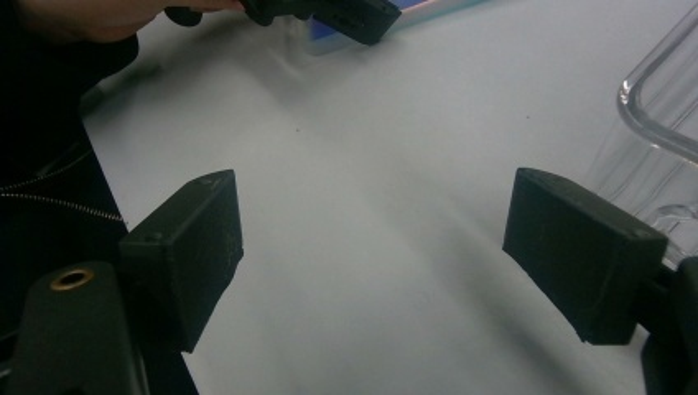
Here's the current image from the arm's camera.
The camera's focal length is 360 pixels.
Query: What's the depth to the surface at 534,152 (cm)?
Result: around 14.6 cm
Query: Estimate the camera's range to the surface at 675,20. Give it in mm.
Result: around 146 mm
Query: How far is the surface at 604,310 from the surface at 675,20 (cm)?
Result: around 14.7 cm
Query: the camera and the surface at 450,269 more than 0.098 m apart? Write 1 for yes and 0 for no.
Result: 1
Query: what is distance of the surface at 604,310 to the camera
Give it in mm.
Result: around 70 mm
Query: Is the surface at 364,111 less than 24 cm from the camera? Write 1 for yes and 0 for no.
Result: 1
